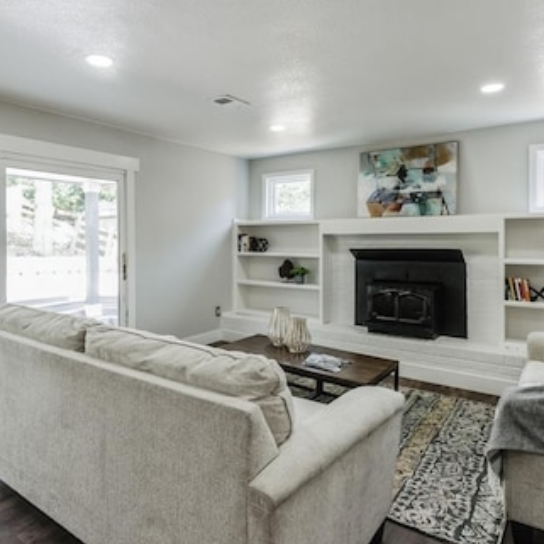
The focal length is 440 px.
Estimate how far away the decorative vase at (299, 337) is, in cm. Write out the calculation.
Endpoints: (297, 316), (297, 354)
True size ≈ 29.8 cm
Apparent size = 354 − 316 = 38 px
Depth = focal length × true size / apparent size = 440 × 29.8 / 38 = 345.1 cm
